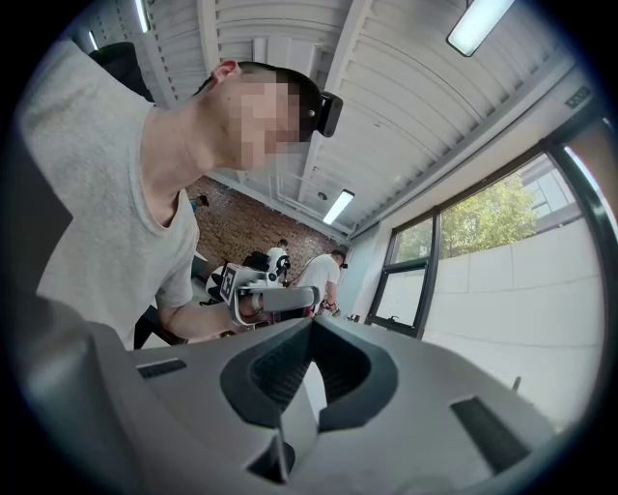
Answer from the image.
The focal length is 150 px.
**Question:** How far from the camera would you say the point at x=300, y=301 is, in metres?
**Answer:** Around 0.175 metres.

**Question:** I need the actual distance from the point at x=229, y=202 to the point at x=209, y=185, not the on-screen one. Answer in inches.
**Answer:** Around 35.3 inches.

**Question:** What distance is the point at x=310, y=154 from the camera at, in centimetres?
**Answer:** Around 198.5 centimetres.

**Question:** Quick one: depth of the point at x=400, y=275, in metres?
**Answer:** Around 1.870 metres.

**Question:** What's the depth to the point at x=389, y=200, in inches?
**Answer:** Around 90.1 inches.

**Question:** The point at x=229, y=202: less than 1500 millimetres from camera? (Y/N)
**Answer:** N.

